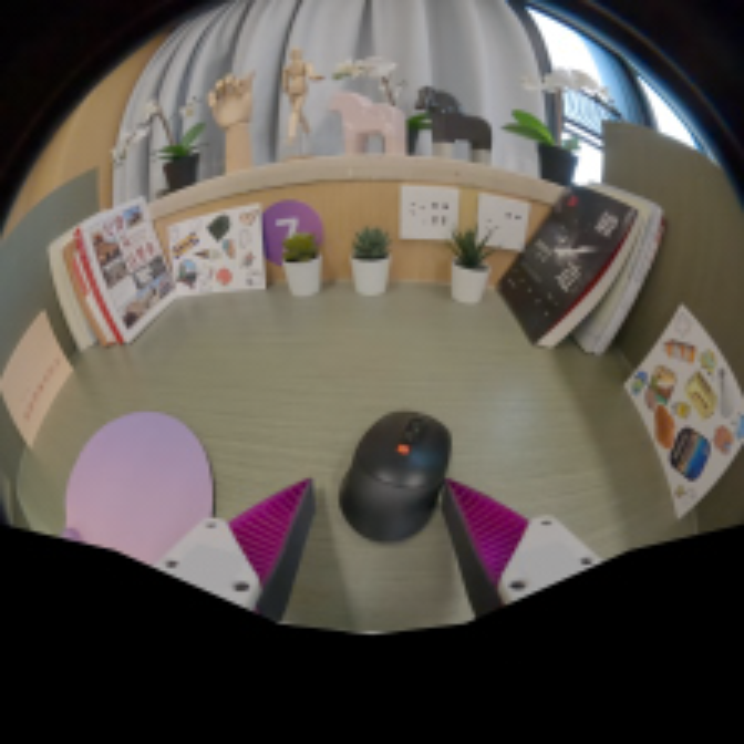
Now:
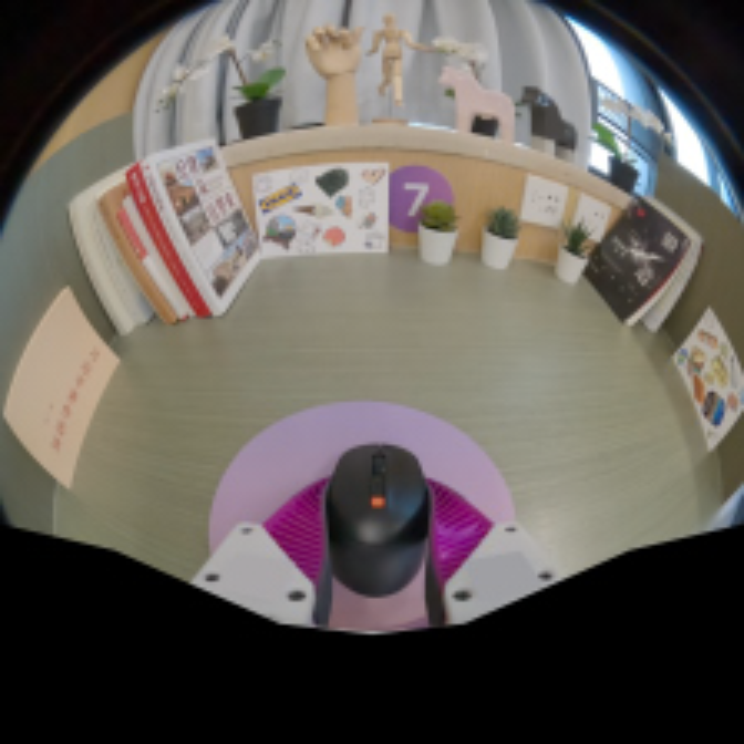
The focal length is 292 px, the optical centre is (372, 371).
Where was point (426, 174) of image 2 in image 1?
[295, 207]
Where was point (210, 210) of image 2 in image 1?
[130, 259]
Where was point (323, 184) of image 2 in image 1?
[213, 230]
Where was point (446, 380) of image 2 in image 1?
[224, 404]
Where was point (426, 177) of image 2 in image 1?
[295, 210]
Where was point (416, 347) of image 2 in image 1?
[222, 373]
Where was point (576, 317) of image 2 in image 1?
[444, 340]
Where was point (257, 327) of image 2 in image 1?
[141, 353]
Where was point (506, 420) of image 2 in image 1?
[253, 448]
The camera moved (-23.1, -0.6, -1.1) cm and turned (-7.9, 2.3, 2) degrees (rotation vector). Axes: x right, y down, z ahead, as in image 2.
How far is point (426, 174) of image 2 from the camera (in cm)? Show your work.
In image 1: (295, 207)
Lens distortion: too large to triangulate
Depth: about 36.2 cm
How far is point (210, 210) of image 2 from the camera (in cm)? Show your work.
In image 1: (130, 259)
Lens distortion: too large to triangulate
Depth: about 30.9 cm
